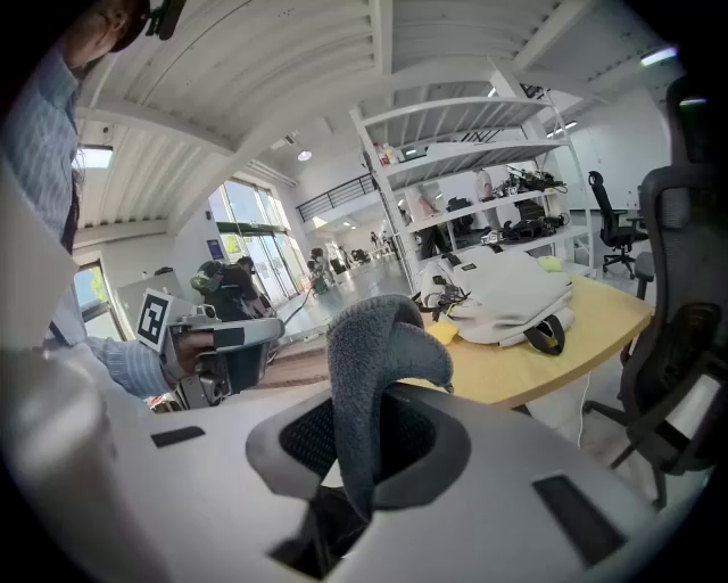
For my depth test, please say which of the cloth at (375, 353) and the surface at (480, 369) is the farther object. surface at (480, 369)
For my depth test, please say which of the surface at (266, 228) and the surface at (397, 371) is the farther object. surface at (266, 228)
For my depth test, please say which of the surface at (307, 423) and the surface at (507, 368) is the farther object. surface at (507, 368)
For my depth test, please say which of the surface at (237, 167) and the surface at (476, 294) is the farther object. surface at (237, 167)
How far is it from the surface at (266, 228) over to the surface at (507, 368)? Measure in mm. Leave out the unit. 6429
